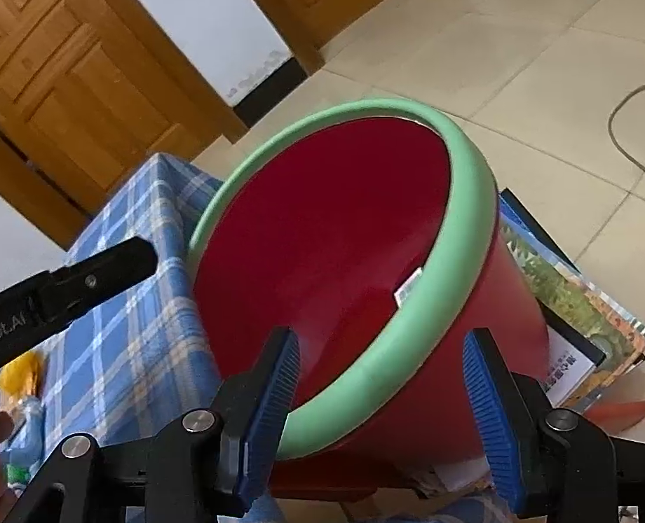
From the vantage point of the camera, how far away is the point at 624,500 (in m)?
0.059

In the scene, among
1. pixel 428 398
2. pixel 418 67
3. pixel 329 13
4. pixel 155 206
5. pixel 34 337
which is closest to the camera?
pixel 34 337

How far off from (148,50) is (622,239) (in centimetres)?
187.0

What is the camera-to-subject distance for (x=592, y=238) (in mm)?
668

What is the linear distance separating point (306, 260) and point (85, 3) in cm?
178.8

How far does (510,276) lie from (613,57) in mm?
1039

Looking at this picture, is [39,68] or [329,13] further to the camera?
[329,13]

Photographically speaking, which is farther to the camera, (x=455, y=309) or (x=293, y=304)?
(x=293, y=304)

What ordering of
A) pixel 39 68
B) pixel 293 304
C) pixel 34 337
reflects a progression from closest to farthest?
pixel 34 337 < pixel 293 304 < pixel 39 68

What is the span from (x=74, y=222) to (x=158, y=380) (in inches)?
77.22

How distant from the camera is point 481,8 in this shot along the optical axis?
136.3 cm

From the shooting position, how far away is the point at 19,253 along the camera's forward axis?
1.630m

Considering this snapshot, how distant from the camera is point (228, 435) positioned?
0.079 m

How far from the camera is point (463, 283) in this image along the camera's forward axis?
0.168m

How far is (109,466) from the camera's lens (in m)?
0.074

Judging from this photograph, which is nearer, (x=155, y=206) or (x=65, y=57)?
(x=155, y=206)

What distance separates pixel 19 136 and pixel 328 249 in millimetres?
1979

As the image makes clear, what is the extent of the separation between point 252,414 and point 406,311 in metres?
0.093

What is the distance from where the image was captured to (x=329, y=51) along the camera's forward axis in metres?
1.863

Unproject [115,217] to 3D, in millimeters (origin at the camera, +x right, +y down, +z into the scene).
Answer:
(-232, -44, 443)

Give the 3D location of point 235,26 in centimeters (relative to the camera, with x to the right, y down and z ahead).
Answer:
(-38.8, -94.7, 156.6)

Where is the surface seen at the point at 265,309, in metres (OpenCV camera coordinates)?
(-0.053, 0.044, 0.394)

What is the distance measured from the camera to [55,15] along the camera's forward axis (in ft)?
4.556
